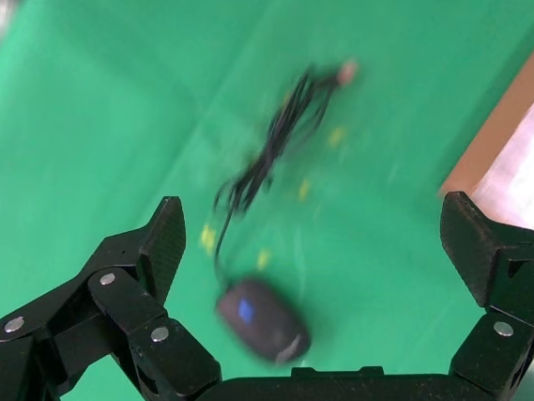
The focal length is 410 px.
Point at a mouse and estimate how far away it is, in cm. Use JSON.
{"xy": [260, 320], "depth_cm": 38.3}
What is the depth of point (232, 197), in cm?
36.9
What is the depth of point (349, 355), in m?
0.433
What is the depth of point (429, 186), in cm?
40.0
